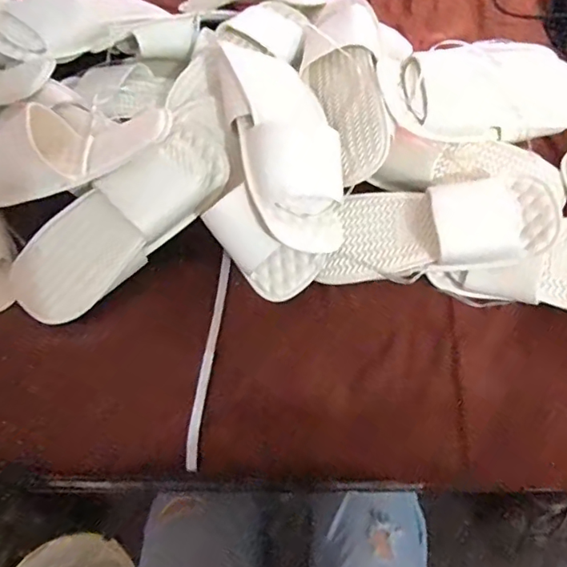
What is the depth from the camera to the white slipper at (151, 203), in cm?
52.0
